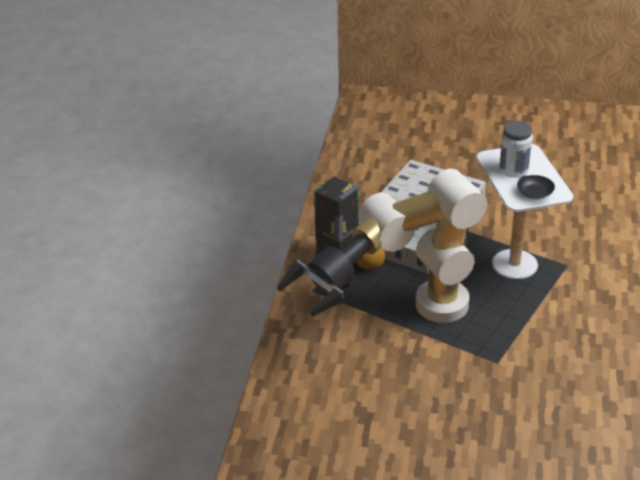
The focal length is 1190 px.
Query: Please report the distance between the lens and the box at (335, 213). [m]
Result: The range from the camera to the box at (335, 213) is 2.58 m.
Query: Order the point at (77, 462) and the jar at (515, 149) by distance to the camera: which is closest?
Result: Of the jar at (515, 149) and the point at (77, 462), the one nearer the lens is the jar at (515, 149).
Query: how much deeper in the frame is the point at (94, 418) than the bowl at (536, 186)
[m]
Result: The point at (94, 418) is more remote from the camera than the bowl at (536, 186) by 0.69 m.
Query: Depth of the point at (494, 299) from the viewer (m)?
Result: The point at (494, 299) has a depth from the camera of 2.59 m.
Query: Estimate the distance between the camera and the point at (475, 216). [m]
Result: Relative to the camera, the point at (475, 216) sits at a depth of 2.39 m.
